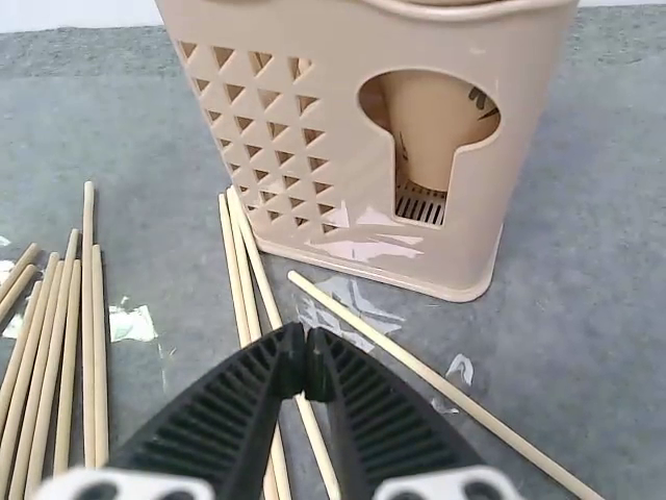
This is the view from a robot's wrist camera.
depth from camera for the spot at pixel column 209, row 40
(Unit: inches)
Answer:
Roughly 6.5 inches from the viewpoint.
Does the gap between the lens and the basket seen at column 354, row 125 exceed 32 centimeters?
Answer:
No
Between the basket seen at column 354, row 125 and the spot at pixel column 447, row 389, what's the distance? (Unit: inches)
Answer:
~5.0 inches
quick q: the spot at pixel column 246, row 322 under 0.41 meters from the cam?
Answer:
Yes
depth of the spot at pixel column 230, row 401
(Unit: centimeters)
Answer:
The spot at pixel column 230, row 401 sits about 9.5 centimeters away.
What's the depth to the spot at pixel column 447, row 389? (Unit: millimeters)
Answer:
Close to 218 millimeters.
